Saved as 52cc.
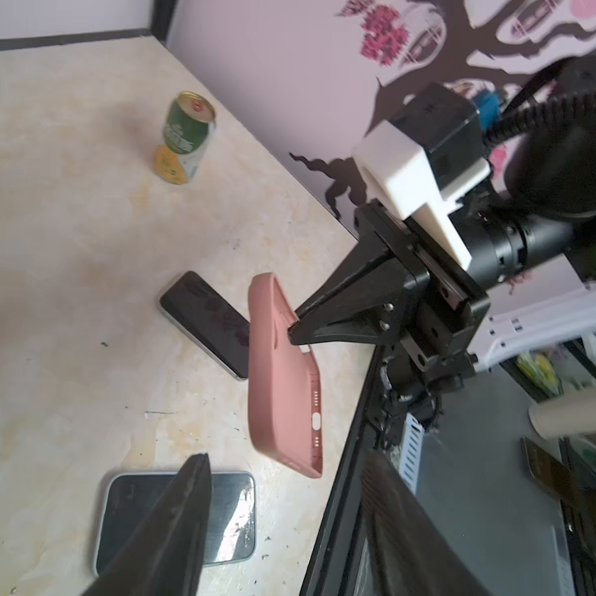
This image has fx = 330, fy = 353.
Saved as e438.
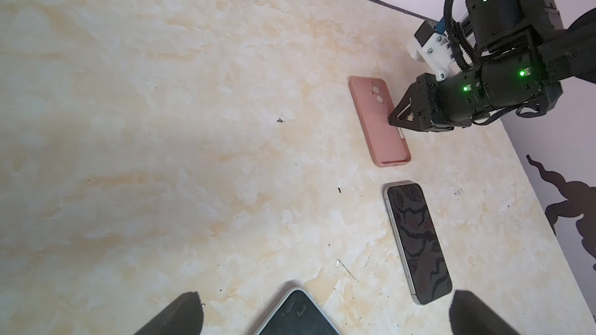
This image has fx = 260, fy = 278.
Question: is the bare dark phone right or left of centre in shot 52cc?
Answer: Left.

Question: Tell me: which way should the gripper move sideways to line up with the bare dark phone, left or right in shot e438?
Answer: Right.

